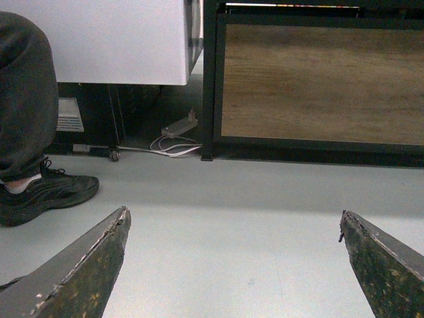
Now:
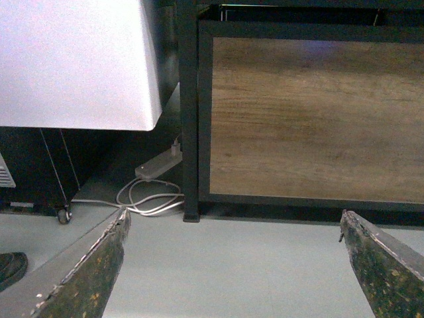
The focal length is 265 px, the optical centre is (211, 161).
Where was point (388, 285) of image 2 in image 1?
on the gripper
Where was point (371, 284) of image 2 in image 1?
on the gripper
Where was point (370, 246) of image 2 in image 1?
on the gripper
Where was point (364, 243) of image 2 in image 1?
on the gripper
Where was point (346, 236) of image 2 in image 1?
on the gripper
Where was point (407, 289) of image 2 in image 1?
on the gripper
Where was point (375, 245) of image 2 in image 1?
on the gripper
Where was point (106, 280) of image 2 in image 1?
on the gripper
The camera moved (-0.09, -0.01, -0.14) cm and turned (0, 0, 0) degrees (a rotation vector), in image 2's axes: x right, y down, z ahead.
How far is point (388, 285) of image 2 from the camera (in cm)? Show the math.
Same point in image 1: it moves with the camera, so can't triangulate
Depth by eye ≈ 7.6 cm
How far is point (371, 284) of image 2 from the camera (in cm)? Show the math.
Same point in image 1: it moves with the camera, so can't triangulate
Depth by eye ≈ 8.3 cm
